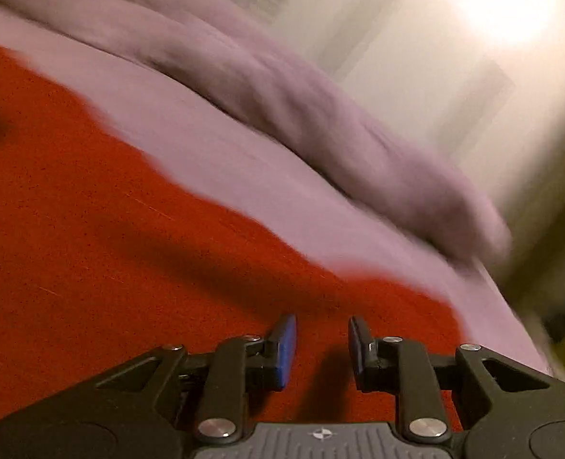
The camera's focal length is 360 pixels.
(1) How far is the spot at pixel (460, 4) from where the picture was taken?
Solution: 153.6 cm
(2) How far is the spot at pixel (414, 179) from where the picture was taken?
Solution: 66.8 cm
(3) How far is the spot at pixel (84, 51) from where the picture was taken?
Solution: 52.1 cm
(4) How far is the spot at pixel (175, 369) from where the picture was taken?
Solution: 7.7 cm
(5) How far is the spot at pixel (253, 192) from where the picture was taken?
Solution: 40.0 cm
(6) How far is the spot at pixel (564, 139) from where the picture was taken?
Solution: 254.0 cm
